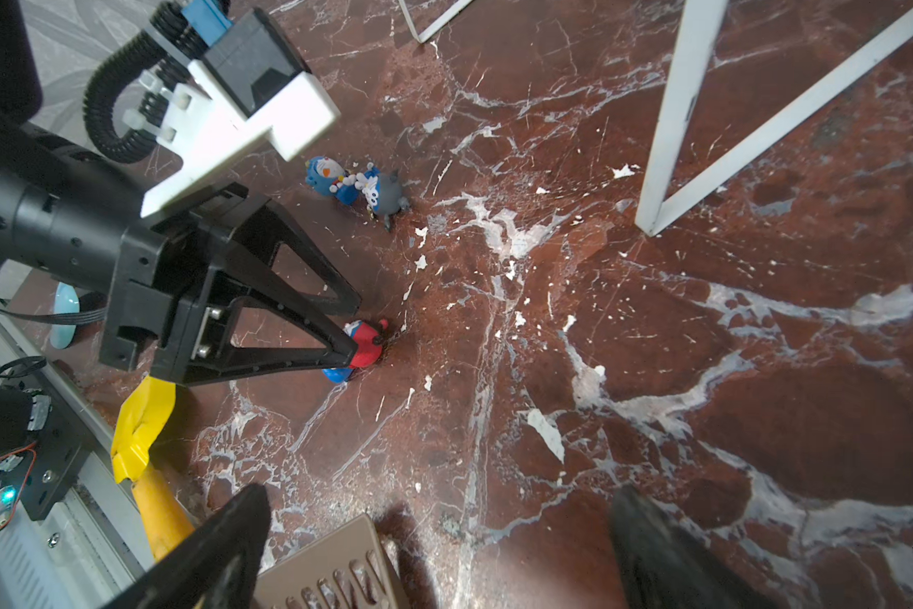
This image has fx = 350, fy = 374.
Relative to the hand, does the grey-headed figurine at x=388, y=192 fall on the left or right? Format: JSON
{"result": "left"}

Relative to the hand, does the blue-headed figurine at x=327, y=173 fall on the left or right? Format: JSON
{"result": "left"}

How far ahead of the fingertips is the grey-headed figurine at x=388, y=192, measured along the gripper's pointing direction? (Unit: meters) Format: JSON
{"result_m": 0.204}

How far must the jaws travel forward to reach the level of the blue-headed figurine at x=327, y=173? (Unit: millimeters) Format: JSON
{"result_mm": 243}

